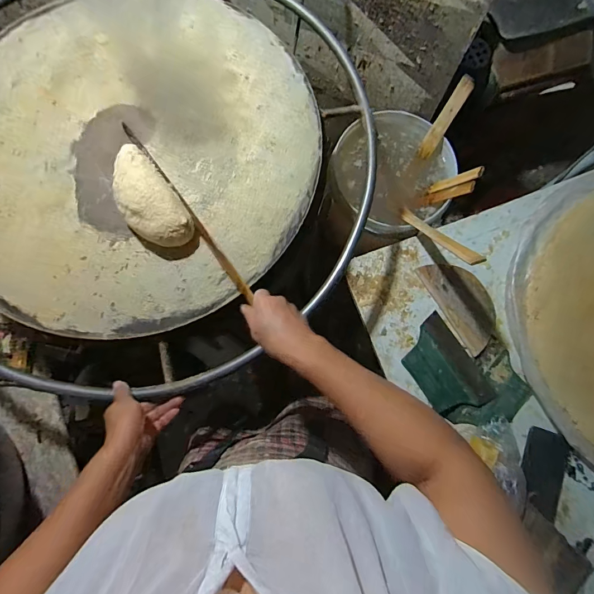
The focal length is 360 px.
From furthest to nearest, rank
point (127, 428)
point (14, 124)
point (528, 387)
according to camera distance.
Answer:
point (528, 387) → point (14, 124) → point (127, 428)

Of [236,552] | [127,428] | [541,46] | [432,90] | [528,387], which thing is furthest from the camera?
[541,46]

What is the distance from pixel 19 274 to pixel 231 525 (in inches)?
20.72

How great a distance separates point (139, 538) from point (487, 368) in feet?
2.207

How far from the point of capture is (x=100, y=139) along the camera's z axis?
591 millimetres

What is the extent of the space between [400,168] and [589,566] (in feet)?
2.860

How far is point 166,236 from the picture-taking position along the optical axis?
52.9 cm

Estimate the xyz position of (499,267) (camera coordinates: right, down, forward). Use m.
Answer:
(0.445, -0.065, 0.751)

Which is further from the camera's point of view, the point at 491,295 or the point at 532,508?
the point at 491,295

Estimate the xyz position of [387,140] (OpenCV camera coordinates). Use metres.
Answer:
(0.220, -0.379, 0.834)

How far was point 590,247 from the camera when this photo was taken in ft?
2.323

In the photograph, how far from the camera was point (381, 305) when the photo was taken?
2.429ft

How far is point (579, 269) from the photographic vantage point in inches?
27.96

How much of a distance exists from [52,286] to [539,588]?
2.179ft

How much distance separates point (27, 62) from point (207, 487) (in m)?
0.764

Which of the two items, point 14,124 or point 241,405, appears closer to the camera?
point 14,124

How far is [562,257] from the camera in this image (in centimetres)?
72.2

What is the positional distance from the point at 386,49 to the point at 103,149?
0.674 metres

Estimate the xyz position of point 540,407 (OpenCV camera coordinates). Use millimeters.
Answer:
(482, 216, 681)

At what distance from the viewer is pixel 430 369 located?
708 mm

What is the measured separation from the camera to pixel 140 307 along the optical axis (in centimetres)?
55.5

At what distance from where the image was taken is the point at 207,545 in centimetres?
25.3

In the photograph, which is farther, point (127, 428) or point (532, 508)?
point (532, 508)
